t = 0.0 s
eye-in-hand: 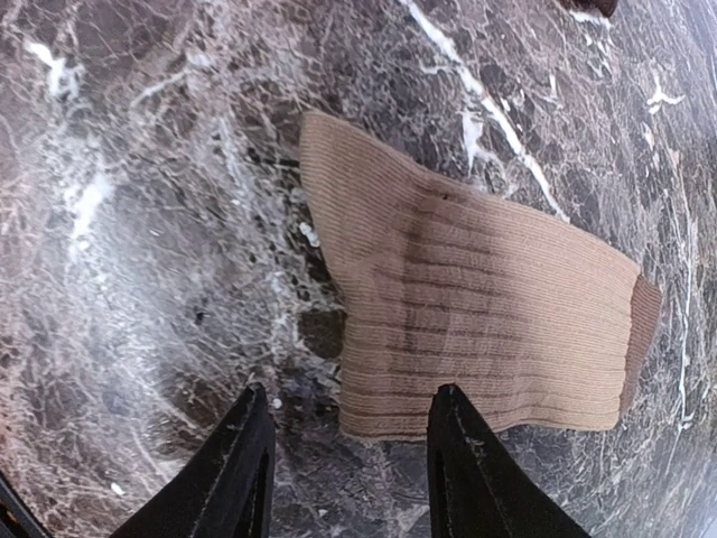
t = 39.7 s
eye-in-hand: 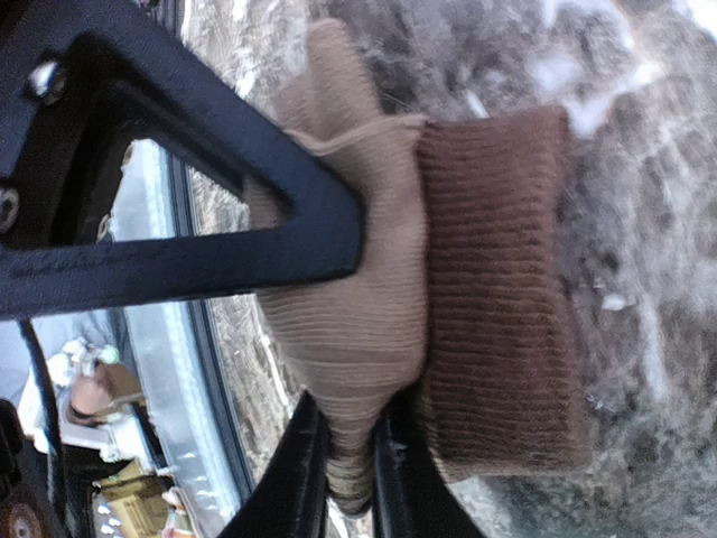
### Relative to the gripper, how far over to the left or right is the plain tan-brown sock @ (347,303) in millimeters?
left: 1 mm

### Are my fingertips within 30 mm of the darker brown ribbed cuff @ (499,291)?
no

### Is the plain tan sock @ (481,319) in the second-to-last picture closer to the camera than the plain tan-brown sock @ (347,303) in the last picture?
no

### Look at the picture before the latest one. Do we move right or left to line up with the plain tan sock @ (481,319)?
right

